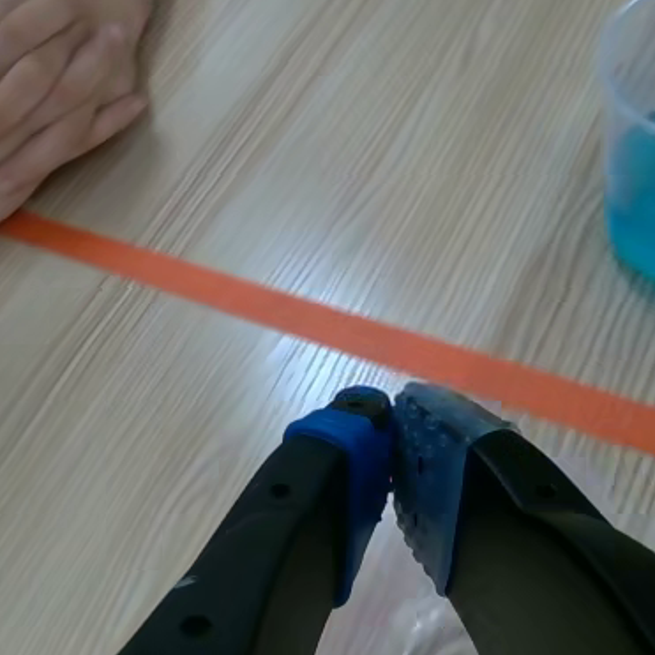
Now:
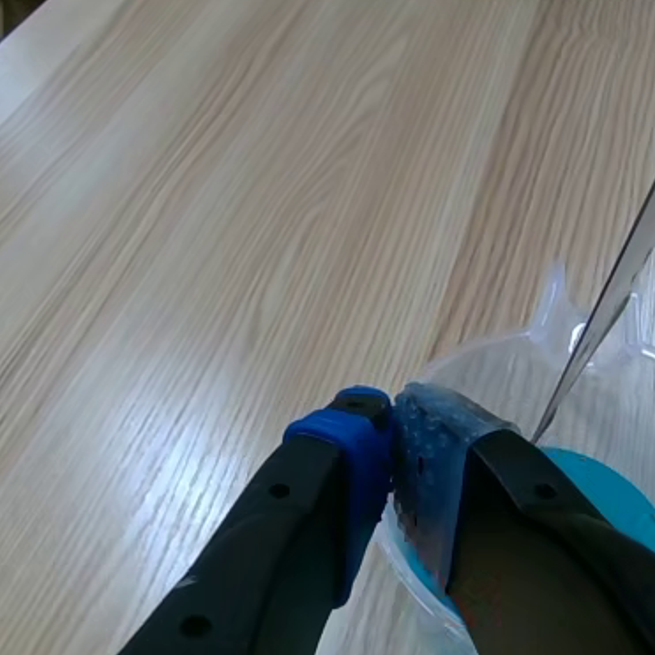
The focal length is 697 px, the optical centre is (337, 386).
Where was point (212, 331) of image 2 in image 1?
[432, 53]
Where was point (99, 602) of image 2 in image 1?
[347, 231]
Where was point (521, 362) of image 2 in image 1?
out of view
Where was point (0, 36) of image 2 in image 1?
out of view
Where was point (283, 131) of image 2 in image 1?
out of view
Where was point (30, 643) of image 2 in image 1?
[296, 256]
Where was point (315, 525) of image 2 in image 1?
on the gripper
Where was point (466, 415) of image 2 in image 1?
on the gripper
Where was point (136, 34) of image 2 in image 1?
out of view
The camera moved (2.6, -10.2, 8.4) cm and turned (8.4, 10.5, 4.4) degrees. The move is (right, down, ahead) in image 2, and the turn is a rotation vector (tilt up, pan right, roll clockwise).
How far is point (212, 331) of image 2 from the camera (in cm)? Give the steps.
In image 1: (432, 53)
Lens distortion: small
With the camera's turn undone = (432, 53) rotated by (-8.4, -10.5, -4.4) degrees = (281, 171)
Disparity in y = 171 - 331 = -160 px
Pixels from centre = 171 - 386 = -215 px
Depth = (focal length × move down - pixels from centre × move ahead) / disparity = (697 × (-10.2) - (-215) × 8.4) / (-160) = (-7109.4 - (-1806)) / (-160) = -5303.4 / (-160) = 33.1 cm
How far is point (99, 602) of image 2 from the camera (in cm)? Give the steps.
In image 1: (347, 231)
Lens distortion: small
With the camera's turn undone = (347, 231) rotated by (-8.4, -10.5, -4.4) degrees = (211, 339)
Disparity in y = 339 - 602 = -263 px
Pixels from centre = 339 - 386 = -47 px
Depth = (focal length × move down - pixels from centre × move ahead) / disparity = (697 × (-10.2) - (-47) × 8.4) / (-263) = (-7109.4 - (-394.8)) / (-263) = -6714.6 / (-263) = 25.5 cm
